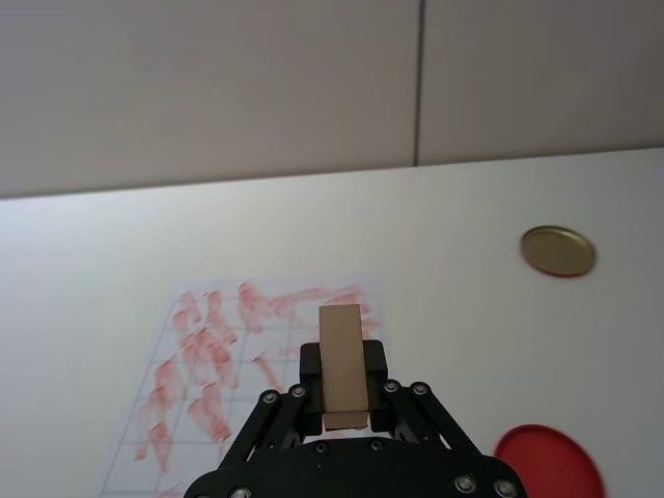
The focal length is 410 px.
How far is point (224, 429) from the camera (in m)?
0.30
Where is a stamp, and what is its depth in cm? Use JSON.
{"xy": [342, 363], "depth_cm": 16.2}
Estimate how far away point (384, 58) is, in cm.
42.0
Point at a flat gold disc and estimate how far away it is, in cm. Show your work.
Position in the image: (559, 252)
Edge pixels: (520, 251), (596, 251)
Size in the image = 596 - 520 = 76 px
Real size ≈ 6.7 cm
Distance = focal length × real size / size in the image = 410 × 6.7 / 76 = 36.1 cm
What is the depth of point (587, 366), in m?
0.31
